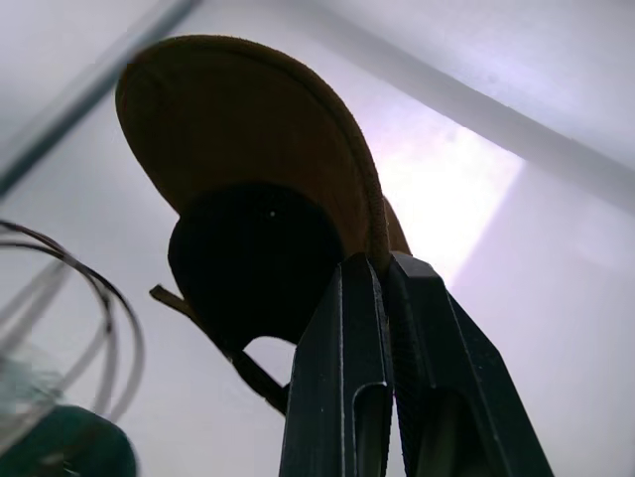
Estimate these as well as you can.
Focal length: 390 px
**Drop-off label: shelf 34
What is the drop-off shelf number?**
The drop-off shelf number is 34.

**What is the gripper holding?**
The gripper is holding a cap by its brim.

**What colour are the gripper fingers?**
Black.

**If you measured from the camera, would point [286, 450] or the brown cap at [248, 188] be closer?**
Point [286, 450] sits closer.

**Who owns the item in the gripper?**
Can't tell from the photo.

